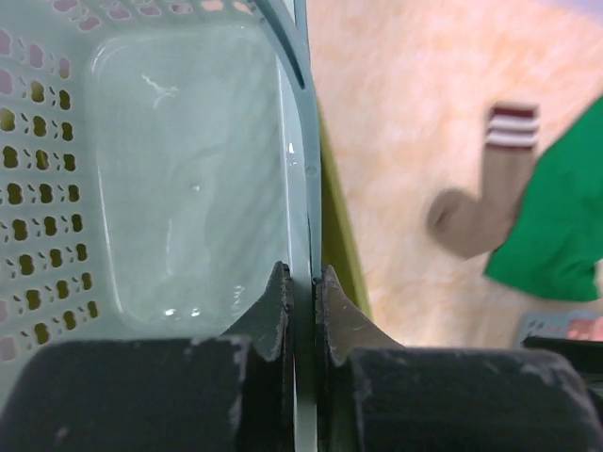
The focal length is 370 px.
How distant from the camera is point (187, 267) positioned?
274 mm

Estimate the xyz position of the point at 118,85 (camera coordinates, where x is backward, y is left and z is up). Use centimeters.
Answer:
(-26.4, 13.6, 10.2)

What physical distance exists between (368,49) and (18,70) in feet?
1.345

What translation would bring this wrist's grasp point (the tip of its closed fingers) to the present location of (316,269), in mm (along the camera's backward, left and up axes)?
(28, -2, 5)

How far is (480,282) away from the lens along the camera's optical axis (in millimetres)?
475

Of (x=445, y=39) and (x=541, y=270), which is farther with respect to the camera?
(x=445, y=39)

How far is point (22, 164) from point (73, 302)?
0.309 ft

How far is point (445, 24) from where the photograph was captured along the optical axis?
0.508 m

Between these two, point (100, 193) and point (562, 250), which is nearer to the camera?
point (100, 193)

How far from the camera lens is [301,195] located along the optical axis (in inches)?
4.65

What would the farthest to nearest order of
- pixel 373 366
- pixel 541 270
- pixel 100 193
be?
pixel 541 270, pixel 100 193, pixel 373 366

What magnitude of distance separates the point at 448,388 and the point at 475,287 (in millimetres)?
493

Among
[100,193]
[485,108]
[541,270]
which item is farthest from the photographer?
[485,108]

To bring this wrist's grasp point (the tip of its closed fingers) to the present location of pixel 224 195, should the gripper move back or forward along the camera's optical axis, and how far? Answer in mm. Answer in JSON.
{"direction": "forward", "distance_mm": 114}

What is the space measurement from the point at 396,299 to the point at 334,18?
0.388m

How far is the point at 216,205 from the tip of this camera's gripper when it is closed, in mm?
138

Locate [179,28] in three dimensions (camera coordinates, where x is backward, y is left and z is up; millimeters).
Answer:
(-252, 88, 137)

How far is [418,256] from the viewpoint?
47.5cm

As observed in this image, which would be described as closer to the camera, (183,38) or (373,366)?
(373,366)

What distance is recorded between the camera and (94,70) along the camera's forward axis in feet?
0.863

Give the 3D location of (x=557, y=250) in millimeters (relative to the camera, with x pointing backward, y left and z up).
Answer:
(-463, -319, -30)

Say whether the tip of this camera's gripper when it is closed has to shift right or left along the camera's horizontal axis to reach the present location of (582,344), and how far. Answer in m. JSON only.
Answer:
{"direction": "right", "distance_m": 0.243}

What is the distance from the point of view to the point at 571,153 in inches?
19.31

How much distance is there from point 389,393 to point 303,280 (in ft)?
0.290

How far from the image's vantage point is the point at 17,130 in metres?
0.215

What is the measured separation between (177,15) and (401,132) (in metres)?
0.328

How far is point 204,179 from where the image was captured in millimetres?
265
